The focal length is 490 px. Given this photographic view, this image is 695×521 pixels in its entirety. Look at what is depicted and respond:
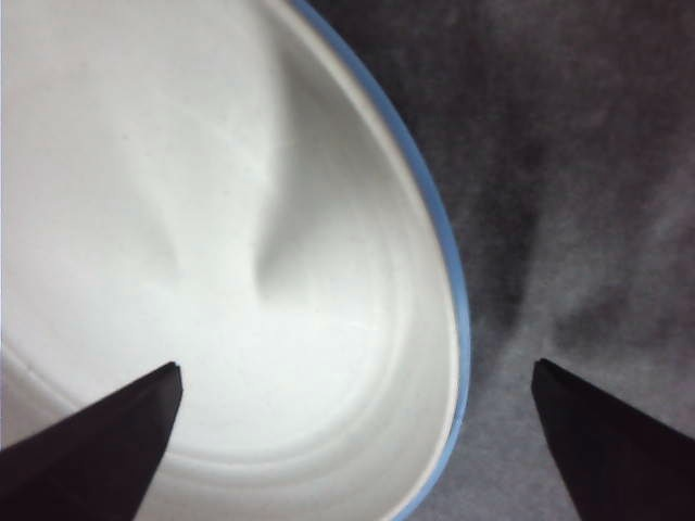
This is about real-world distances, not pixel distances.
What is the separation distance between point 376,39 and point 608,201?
0.065 meters

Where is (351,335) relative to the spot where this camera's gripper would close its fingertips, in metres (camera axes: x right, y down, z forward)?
(-0.002, -0.007, 0.018)

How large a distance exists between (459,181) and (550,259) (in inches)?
1.22

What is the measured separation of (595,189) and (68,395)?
20.8 centimetres

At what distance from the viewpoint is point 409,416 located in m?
0.136

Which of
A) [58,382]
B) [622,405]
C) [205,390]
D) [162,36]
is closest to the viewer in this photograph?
[622,405]

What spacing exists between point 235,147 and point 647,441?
111 mm

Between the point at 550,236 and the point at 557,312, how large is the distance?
2.3 centimetres

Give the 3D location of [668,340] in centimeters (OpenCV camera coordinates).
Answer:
(8.0, 2.1, 12.6)

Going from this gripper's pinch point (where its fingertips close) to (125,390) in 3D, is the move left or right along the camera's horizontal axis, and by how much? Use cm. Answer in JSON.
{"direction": "left", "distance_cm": 5.0}

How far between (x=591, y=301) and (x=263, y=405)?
108 mm

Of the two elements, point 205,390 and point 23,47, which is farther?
point 205,390

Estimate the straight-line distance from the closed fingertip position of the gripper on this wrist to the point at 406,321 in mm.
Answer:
19

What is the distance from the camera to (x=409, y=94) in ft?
0.384

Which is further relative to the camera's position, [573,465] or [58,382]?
[58,382]

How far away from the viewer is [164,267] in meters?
0.156

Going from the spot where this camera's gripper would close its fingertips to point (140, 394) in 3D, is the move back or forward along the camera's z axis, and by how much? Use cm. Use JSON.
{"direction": "back", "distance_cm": 2.0}

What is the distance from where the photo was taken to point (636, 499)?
0.274ft

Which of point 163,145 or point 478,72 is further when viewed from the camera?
point 163,145

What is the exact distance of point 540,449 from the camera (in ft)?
0.500

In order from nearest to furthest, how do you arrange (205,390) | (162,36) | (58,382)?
1. (162,36)
2. (205,390)
3. (58,382)

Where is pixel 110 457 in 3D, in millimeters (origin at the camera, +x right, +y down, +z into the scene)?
(-47, 38, 93)

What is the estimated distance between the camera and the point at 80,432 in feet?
0.286

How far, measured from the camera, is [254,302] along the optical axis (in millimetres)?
149

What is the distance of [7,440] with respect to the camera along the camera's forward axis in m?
0.200

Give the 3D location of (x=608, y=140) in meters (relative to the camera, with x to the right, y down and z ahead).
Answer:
(0.055, -0.026, 0.108)

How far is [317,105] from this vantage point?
0.367 feet
